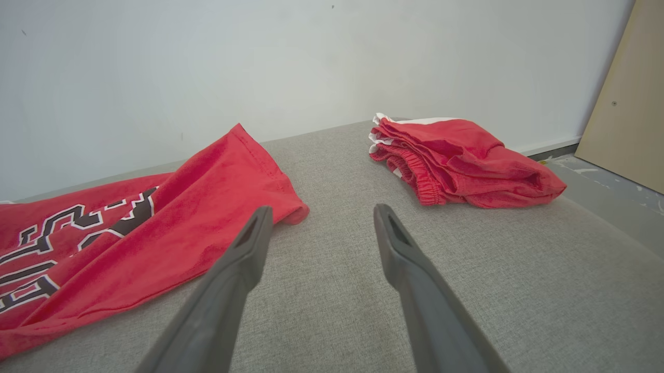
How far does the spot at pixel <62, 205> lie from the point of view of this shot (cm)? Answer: about 26.3 cm
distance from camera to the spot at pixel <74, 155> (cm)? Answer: about 52.8 cm
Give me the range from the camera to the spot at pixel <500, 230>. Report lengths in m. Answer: about 0.222 m
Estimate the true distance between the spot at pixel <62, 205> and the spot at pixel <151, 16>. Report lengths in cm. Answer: about 39.8 cm
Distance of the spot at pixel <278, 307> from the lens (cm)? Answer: about 18.1 cm
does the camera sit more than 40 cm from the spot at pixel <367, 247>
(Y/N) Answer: N
